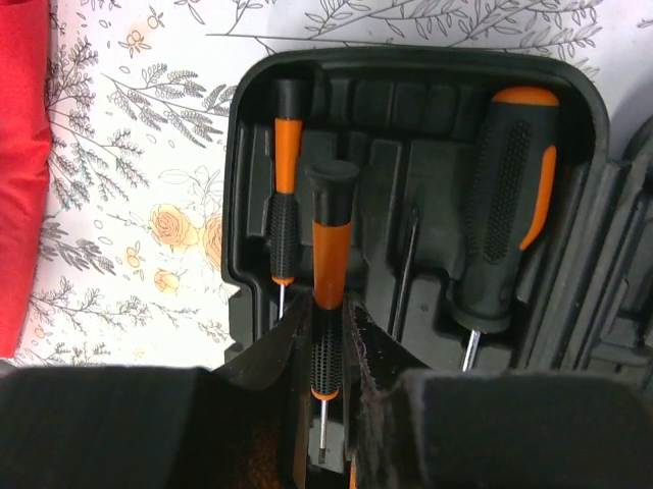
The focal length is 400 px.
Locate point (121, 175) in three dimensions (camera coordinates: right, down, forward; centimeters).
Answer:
(-12.3, -4.4, 23.4)

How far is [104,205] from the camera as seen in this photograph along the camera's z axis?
9.69 inches

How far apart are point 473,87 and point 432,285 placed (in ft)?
0.270

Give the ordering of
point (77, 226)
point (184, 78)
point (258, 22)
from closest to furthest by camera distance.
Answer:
point (258, 22) → point (184, 78) → point (77, 226)

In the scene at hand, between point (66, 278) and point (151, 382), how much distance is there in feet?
0.985

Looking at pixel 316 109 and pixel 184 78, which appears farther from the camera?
pixel 184 78

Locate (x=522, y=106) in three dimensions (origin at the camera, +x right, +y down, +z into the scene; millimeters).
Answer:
(66, -49, 135)

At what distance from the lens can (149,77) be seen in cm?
20.7

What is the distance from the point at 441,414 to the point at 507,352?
6.39 inches

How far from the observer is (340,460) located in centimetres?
22.9

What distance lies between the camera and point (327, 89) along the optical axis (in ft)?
0.559

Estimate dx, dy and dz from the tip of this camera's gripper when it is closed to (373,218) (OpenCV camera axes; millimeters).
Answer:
(20, -32, 23)

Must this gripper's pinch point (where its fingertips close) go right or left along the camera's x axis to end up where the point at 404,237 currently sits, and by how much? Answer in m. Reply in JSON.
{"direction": "right", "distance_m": 0.033}

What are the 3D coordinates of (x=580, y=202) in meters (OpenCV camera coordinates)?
(0.089, -0.017, 0.140)

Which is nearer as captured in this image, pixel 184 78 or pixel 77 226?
pixel 184 78

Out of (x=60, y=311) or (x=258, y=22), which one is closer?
(x=258, y=22)

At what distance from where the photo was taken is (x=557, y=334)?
0.159m

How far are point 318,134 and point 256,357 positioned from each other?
0.109m

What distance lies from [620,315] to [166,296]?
0.244 m

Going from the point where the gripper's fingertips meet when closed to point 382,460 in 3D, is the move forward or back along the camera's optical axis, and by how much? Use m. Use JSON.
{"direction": "back", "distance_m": 0.092}

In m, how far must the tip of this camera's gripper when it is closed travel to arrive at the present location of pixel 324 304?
0.016

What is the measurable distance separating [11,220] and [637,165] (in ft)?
1.075

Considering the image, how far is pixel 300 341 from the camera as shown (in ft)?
0.312

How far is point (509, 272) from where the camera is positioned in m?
0.158

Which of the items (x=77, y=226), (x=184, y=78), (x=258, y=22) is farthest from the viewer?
(x=77, y=226)

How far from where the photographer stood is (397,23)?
0.544 ft

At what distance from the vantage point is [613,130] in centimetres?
15.6
